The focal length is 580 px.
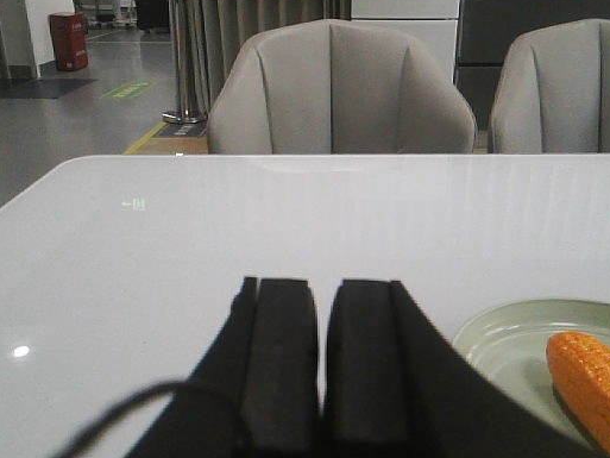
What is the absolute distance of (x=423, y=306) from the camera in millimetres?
488

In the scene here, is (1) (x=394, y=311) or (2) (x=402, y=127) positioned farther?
(2) (x=402, y=127)

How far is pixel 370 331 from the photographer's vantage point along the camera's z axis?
0.323ft

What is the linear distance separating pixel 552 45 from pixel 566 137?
0.584 ft

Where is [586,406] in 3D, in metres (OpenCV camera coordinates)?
(0.158, 0.099, 0.333)

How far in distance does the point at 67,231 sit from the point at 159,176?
0.176 m

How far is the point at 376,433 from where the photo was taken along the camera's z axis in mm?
80

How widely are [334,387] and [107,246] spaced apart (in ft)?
1.805

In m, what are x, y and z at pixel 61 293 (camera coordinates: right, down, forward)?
(-0.210, 0.055, 0.520)

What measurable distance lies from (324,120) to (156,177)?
43.7cm

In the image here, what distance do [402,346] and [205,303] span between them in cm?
42.2

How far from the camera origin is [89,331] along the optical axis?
1.534ft

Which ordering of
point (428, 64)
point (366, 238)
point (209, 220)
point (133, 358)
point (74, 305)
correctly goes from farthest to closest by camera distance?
1. point (428, 64)
2. point (209, 220)
3. point (366, 238)
4. point (74, 305)
5. point (133, 358)

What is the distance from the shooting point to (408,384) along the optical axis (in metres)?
0.085

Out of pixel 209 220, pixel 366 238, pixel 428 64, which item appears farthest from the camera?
pixel 428 64

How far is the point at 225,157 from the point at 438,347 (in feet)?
2.576

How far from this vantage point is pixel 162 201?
702 millimetres

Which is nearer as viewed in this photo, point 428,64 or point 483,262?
point 483,262

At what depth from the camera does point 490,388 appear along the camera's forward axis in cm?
7.9

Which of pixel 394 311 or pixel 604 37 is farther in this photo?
pixel 604 37

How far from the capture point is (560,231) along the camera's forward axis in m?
0.611

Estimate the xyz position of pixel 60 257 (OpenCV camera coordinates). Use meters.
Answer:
(-0.237, 0.027, 0.579)

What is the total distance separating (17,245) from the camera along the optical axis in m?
0.604
